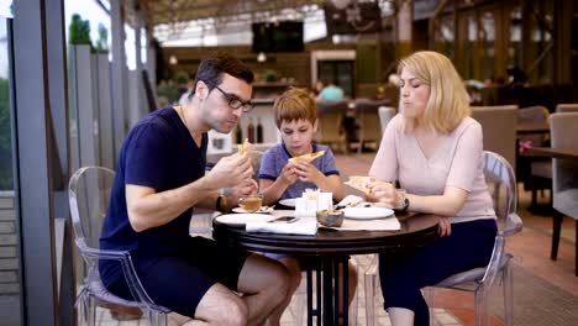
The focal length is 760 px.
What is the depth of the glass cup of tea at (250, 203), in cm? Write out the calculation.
Edges: (238, 204), (262, 204)
Actual size ~ 8.6 cm
Apparent size = 262 - 238 = 24 px
Depth = focal length * actual size / apparent size = 760 * 8.6 / 24 = 272.3 cm
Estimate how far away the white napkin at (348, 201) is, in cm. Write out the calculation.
Edges: (337, 204), (363, 201)
Actual size ~ 10.1 cm
Apparent size = sqrt((363 - 337)**2 + (204 - 201)**2) = 26 px
Depth = focal length * actual size / apparent size = 760 * 10.1 / 26 = 295.2 cm
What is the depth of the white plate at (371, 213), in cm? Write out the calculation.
Edges: (343, 213), (394, 212)
Actual size ~ 17.7 cm
Apparent size = sqrt((394 - 343)**2 + (213 - 212)**2) = 51 px
Depth = focal length * actual size / apparent size = 760 * 17.7 / 51 = 263.8 cm
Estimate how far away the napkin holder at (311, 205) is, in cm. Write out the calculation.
Edges: (295, 204), (333, 203)
Actual size ~ 13.6 cm
Apparent size = sqrt((333 - 295)**2 + (204 - 203)**2) = 38 px
Depth = focal length * actual size / apparent size = 760 * 13.6 / 38 = 272.0 cm
